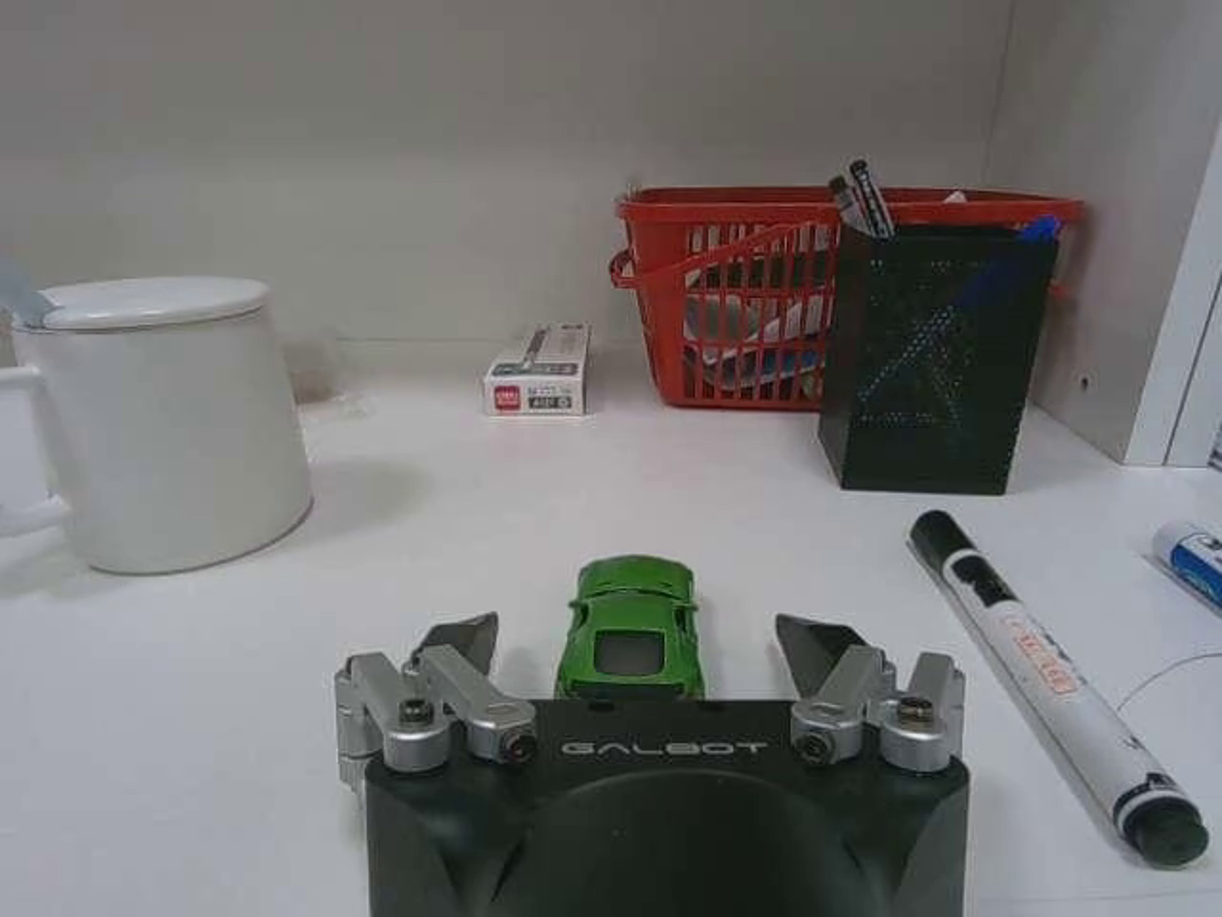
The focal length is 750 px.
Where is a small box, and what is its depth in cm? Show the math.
Position in the image: (539, 369)
Edge pixels: (487, 370), (585, 370)
Apparent size = 585 − 487 = 98 px
True size ≈ 5.7 cm
Distance from the camera = focal length × true size ÷ apparent size = 750 × 5.7 ÷ 98 = 43.6 cm
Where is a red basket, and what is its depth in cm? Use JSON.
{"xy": [758, 285], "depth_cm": 39.5}
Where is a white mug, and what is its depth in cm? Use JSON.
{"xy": [167, 423], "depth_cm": 25.5}
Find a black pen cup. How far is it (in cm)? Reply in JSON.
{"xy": [934, 354], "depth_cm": 30.6}
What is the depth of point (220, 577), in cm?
27.0
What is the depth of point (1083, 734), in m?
0.176
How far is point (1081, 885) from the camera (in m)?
0.154
